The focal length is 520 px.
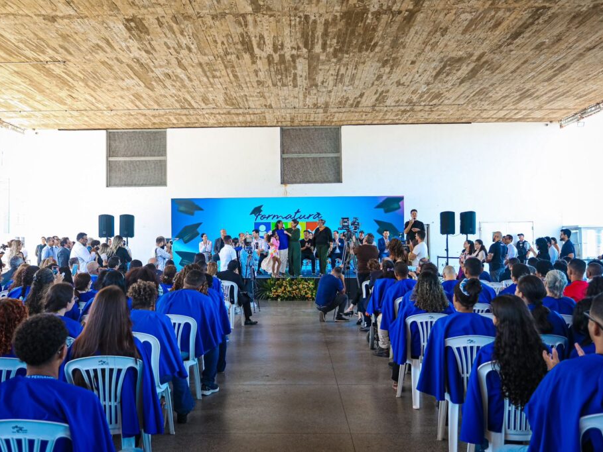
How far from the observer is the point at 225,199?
14.2 meters

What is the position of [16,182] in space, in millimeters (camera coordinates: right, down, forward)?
(-7685, -1173, 13803)

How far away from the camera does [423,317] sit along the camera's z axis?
13.4ft

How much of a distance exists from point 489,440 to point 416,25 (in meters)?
6.57

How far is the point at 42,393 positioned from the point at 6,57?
882 centimetres

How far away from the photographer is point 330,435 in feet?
11.9

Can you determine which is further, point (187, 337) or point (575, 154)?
point (575, 154)

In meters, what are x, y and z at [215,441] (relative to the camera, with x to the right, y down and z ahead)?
(-0.59, 1.48, 3.53)

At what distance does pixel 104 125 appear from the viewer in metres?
14.2

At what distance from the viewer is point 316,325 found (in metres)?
8.19

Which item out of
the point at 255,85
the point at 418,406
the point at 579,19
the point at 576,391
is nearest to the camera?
the point at 576,391

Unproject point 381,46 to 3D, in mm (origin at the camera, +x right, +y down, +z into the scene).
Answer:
(1311, -2959, 8542)

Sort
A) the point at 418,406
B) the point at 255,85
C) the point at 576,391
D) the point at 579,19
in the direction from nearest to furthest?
the point at 576,391
the point at 418,406
the point at 579,19
the point at 255,85

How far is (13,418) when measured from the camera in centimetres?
180

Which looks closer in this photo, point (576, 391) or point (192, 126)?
point (576, 391)

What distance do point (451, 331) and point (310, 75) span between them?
7.71 meters

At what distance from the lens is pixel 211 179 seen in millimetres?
14517

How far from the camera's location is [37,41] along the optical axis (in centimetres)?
800

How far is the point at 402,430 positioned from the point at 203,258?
11.5 feet

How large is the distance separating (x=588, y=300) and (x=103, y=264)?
26.5 feet

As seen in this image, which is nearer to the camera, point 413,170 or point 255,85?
point 255,85

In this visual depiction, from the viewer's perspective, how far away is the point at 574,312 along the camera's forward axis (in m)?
2.98

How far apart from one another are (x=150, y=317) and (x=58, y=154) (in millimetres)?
12912
